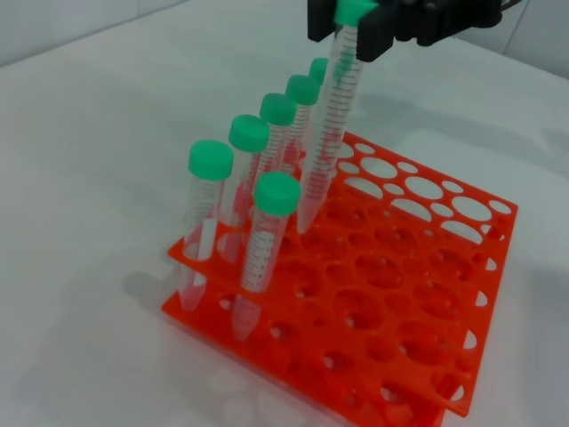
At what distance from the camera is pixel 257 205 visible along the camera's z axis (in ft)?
0.827

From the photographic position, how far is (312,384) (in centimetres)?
30.1

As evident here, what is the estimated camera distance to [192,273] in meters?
0.297

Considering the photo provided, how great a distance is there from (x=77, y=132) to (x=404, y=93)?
1.272 feet

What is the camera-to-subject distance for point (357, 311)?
0.311 meters

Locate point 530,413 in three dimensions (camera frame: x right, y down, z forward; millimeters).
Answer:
(152, 119, 329)

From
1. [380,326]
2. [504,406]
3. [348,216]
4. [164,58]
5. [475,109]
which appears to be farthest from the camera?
[475,109]

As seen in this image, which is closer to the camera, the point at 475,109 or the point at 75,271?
the point at 75,271

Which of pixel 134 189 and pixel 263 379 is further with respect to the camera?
pixel 134 189

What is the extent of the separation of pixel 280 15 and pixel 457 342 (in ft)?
1.941

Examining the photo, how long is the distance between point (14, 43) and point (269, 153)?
1.038ft

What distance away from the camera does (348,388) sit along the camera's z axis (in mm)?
303

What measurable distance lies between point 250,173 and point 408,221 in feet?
0.511

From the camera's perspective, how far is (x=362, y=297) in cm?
30.7

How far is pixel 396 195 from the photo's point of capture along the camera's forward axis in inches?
16.36

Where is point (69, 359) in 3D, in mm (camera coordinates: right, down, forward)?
(-110, 76, 290)

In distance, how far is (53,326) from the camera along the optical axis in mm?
303

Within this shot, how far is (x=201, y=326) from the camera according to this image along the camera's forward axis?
315 millimetres

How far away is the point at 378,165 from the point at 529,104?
0.359 meters

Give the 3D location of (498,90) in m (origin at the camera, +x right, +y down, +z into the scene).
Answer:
(0.294, -0.169, 0.730)

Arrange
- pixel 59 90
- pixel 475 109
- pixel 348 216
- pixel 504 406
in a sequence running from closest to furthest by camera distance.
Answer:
1. pixel 504 406
2. pixel 348 216
3. pixel 59 90
4. pixel 475 109

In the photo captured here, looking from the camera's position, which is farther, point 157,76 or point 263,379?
point 157,76

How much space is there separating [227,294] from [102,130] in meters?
0.205
